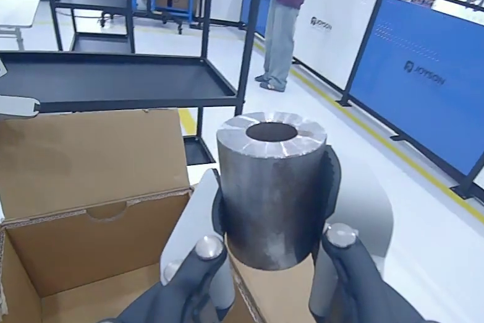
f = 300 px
Input: Before I go further, how long is the metal cylinder?
Output: 5.7 cm.
Input: Measure the width of the metal cylinder from the image.
Output: 3.3 cm.
